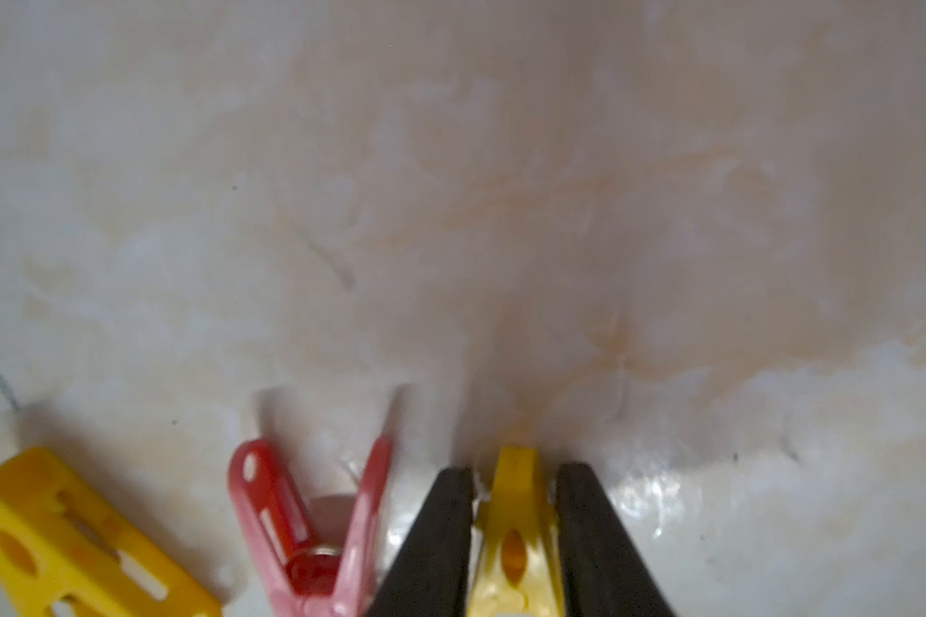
**Question:** Which way, and how far, should the hand shift sideways to be centered on the small yellow A-shaped plastic clothespin at pixel (61, 547)?
**Answer:** About 0.090 metres to the left.

**Question:** Check the distance from my fingertips to the red clothespin at pixel (318, 578).
**Answer:** Approximately 0.042 metres.

